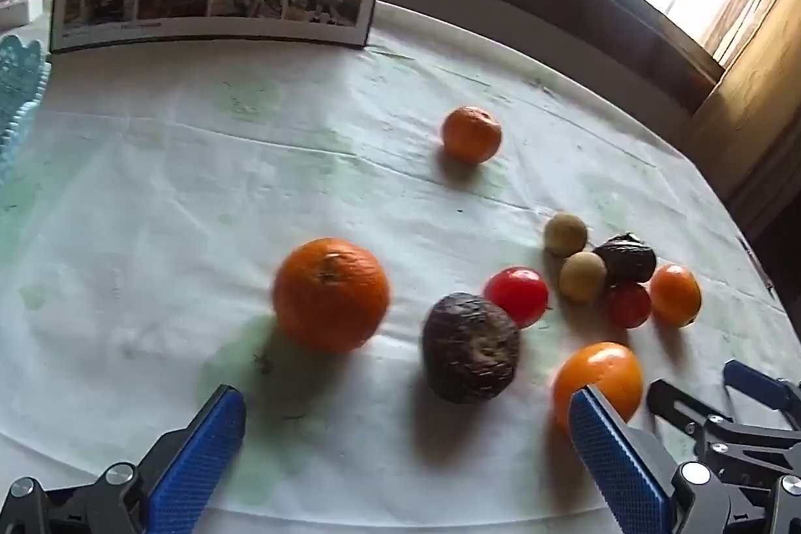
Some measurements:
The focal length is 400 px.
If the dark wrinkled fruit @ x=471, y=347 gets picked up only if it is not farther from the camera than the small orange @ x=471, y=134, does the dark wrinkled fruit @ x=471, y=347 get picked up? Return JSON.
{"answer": "yes"}
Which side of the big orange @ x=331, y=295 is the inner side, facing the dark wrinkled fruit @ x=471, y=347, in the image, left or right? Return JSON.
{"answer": "right"}
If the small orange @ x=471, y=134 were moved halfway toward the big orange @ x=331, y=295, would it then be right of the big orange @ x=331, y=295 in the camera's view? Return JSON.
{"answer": "yes"}
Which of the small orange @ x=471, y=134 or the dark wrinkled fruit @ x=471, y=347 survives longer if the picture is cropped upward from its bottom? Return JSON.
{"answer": "the small orange"}
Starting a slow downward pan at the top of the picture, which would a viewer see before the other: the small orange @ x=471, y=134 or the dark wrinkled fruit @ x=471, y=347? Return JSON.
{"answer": "the small orange"}
